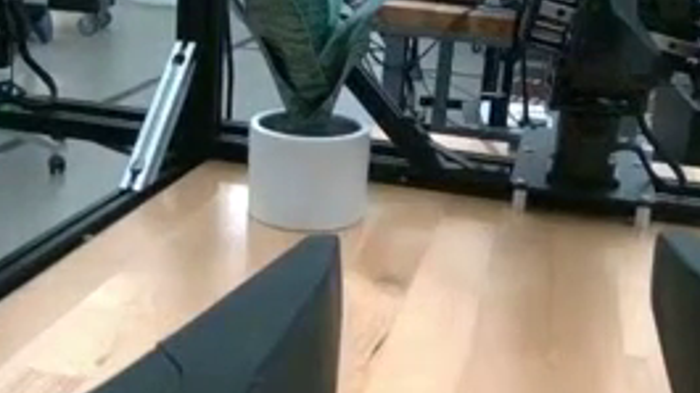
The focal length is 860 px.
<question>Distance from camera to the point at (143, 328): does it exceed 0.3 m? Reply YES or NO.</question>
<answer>YES</answer>
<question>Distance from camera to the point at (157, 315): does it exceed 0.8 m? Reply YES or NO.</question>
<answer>NO</answer>
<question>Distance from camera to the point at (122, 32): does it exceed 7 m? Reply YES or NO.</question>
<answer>NO</answer>
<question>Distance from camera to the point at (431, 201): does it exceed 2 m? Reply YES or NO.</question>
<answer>NO</answer>
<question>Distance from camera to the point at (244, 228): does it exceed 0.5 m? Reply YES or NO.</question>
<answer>YES</answer>
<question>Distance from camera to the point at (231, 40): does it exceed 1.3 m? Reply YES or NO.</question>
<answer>NO</answer>
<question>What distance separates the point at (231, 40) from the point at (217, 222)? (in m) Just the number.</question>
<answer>0.234</answer>
